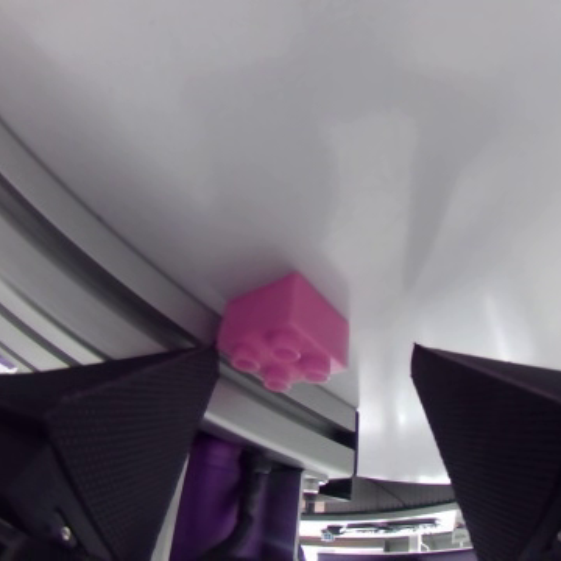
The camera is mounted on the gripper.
A grasp on the pink brick at (284, 331) requires a jaw opening of about 4 cm.
